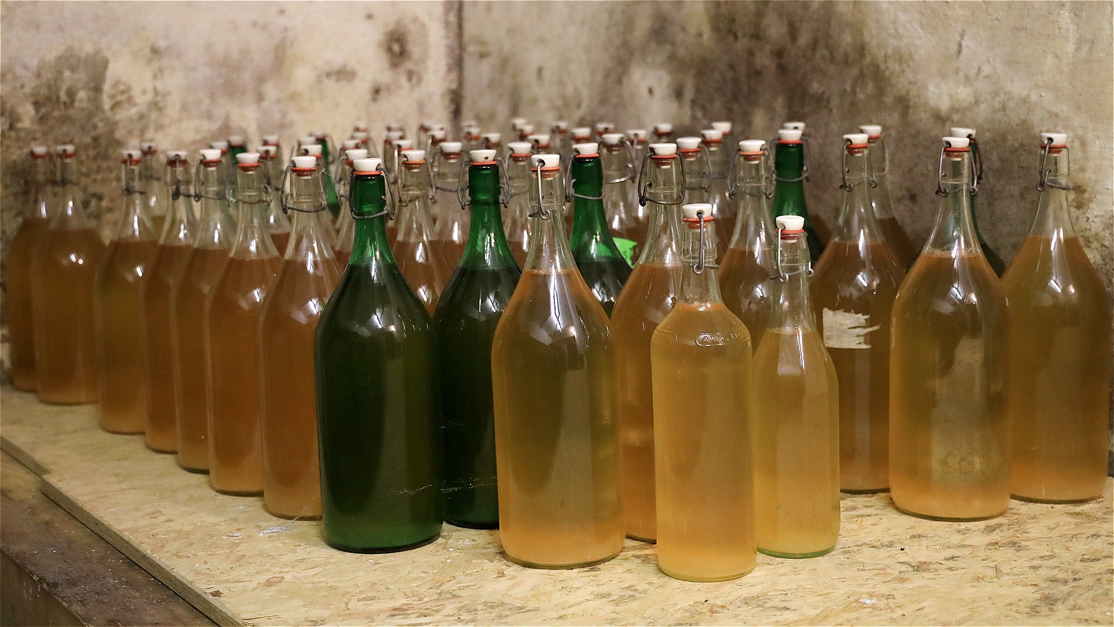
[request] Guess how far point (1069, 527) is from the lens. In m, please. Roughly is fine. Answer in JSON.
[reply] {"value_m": 1.7}
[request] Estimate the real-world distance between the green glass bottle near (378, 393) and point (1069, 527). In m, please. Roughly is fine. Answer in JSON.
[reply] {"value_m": 0.7}
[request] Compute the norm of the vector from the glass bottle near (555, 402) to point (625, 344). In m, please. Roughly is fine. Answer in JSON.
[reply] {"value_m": 0.1}
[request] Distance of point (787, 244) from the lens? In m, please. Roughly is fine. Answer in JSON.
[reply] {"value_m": 1.6}
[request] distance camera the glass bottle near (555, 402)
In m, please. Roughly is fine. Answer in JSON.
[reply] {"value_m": 1.6}
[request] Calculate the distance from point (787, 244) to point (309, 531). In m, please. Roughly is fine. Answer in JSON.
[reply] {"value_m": 0.6}
